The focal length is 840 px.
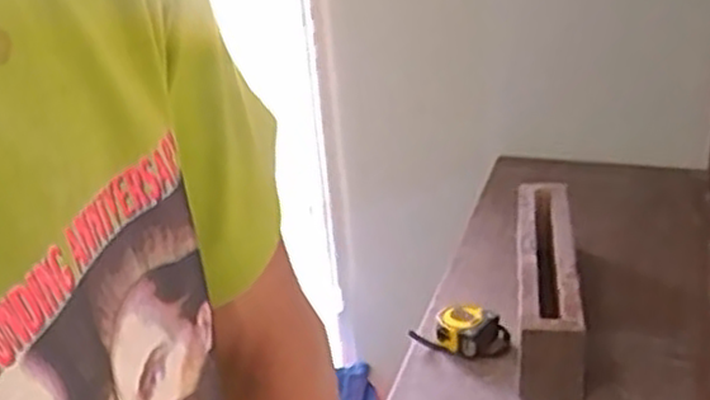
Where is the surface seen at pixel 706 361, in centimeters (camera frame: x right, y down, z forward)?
(40.4, 18.5, 98.2)

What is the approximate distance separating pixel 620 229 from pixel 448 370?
44.7 cm

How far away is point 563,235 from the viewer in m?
1.088

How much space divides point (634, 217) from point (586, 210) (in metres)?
0.073

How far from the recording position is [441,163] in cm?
168.7

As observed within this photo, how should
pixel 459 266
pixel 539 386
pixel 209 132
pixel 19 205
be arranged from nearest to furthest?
1. pixel 19 205
2. pixel 209 132
3. pixel 539 386
4. pixel 459 266

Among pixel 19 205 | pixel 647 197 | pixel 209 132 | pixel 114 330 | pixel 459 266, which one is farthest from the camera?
pixel 647 197

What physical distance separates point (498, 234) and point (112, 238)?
1085 millimetres

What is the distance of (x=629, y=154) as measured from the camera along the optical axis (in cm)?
145.6

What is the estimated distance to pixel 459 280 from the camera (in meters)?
1.260

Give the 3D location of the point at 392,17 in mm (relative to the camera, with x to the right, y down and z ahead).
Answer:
(93, -458, 2124)

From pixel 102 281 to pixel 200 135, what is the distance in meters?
0.081

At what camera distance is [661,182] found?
1.424m

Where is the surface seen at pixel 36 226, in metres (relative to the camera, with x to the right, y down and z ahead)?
(-0.087, 0.007, 0.225)

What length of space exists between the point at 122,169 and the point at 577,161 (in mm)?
1335

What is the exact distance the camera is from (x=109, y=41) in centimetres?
24.9

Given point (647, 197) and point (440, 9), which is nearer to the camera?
point (647, 197)

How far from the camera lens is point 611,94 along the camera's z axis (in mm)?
1493

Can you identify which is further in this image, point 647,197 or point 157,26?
point 647,197

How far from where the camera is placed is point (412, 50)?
2066 millimetres

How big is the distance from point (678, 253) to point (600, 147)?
32.7 cm

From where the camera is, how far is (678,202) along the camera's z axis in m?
1.368

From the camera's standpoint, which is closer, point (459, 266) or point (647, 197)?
point (459, 266)
